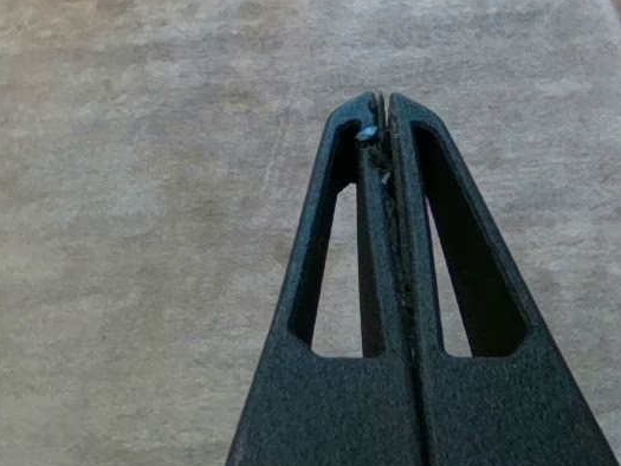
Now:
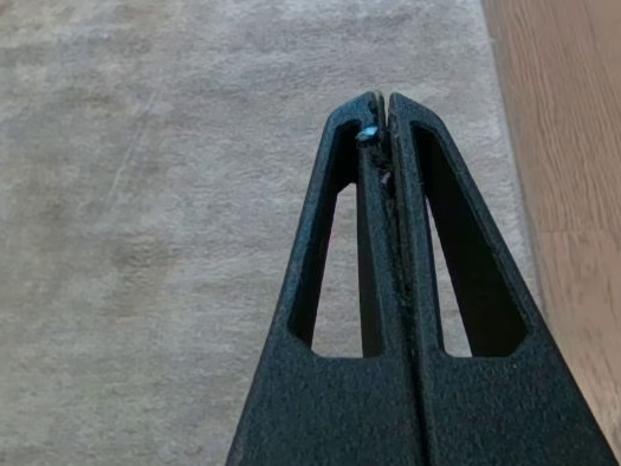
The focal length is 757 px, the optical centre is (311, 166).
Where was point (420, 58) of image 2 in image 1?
[557, 53]
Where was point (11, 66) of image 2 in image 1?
[142, 63]
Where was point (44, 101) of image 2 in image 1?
[180, 97]
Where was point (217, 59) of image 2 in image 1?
[351, 55]
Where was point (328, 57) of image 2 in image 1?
[464, 52]
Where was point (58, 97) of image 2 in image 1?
[195, 93]
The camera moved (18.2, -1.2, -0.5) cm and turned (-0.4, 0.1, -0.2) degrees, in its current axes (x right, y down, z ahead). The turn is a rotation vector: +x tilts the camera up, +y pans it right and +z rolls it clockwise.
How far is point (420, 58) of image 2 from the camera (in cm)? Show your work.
Same point in image 1: (557, 53)
Lens distortion: small
Without the rotation = (557, 53) rotated by (0.4, -0.1, 0.2) degrees = (556, 49)
Parallax in x = 556 − 420 = 136 px
Pixels from centre = 556 − 311 = 245 px
Depth = (focal length × move right − pixels from centre × move ahead) ÷ parallax = (757 × 18.2 − 245 × (-0.5)) ÷ 136 = (13777.4 − (-122.5)) ÷ 136 = 13899.9 ÷ 136 = 102.2 cm
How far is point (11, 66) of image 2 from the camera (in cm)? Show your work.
Same point in image 1: (142, 63)
Lens distortion: small
Without the rotation = (142, 63) rotated by (0.4, -0.1, 0.2) degrees = (141, 57)
Parallax in x = 141 − 11 = 130 px
Pixels from centre = 141 − 311 = -170 px
Depth = (focal length × move right − pixels from centre × move ahead) ÷ parallax = (757 × 18.2 − (-170) × (-0.5)) ÷ 130 = (13777.4 − 85) ÷ 130 = 13692.4 ÷ 130 = 105.3 cm
